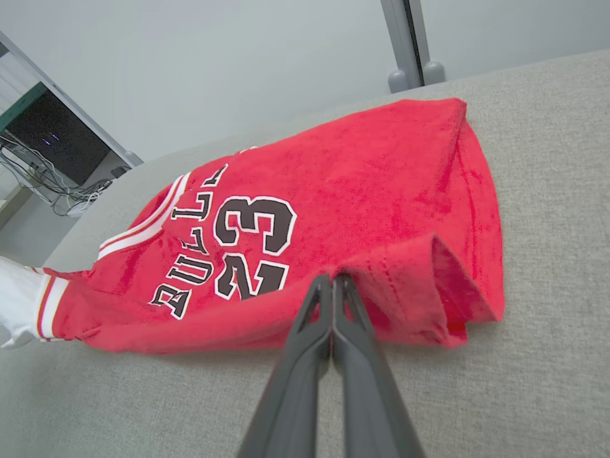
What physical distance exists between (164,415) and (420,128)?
285 millimetres

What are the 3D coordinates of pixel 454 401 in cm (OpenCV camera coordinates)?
(7.3, 8.4, 14.2)

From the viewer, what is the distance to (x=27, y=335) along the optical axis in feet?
0.82

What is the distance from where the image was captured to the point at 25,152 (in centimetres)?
166.0

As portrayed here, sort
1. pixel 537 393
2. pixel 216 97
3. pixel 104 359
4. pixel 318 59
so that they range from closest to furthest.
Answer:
pixel 537 393
pixel 104 359
pixel 318 59
pixel 216 97

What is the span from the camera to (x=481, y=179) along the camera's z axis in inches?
8.34

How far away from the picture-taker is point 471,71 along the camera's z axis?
59.2 centimetres

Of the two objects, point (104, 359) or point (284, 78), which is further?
point (284, 78)

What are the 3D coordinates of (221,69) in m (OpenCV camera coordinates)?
(-0.194, -0.373, 0.777)

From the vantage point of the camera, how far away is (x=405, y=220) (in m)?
0.21

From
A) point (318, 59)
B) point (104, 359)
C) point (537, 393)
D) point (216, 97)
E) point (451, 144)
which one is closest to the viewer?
point (537, 393)

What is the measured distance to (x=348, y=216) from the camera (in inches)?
8.75

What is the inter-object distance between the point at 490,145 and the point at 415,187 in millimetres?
73

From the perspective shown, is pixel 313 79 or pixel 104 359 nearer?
pixel 104 359

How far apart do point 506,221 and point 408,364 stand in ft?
0.35

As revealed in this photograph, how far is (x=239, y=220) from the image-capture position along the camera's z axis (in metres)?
0.25

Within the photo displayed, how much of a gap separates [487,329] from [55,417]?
37.6 cm

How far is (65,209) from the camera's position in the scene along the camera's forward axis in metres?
1.77

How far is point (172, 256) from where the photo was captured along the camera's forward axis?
31.9 cm

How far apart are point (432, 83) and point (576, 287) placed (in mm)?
580

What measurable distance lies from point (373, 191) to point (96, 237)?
45.8 cm

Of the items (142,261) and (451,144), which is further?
(142,261)

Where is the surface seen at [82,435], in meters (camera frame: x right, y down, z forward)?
(-0.187, 0.173, 0.255)
